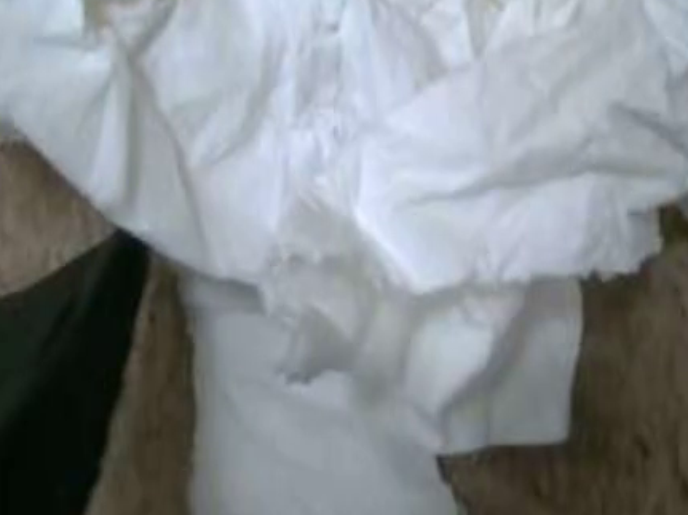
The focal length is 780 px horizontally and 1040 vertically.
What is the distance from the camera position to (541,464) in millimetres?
119

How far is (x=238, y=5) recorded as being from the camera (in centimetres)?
12.6

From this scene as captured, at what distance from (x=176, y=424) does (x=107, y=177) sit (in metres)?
0.031

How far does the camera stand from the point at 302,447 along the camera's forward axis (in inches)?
4.66

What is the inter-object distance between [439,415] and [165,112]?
0.179ft

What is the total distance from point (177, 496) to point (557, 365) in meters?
0.060

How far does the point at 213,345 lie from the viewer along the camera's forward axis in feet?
0.410

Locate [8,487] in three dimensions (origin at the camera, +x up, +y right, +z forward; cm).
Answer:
(-1.9, -3.6, 8.4)

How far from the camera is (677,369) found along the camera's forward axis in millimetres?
123

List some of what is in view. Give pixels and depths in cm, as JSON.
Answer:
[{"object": "tissue", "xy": [403, 136], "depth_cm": 11.6}]

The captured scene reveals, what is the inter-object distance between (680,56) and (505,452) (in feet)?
0.174

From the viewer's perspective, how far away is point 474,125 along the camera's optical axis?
4.50 inches

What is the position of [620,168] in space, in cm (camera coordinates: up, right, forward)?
(1.0, 4.1, 11.5)

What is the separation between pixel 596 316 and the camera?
0.125 meters

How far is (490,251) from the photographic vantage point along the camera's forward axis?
0.366 ft
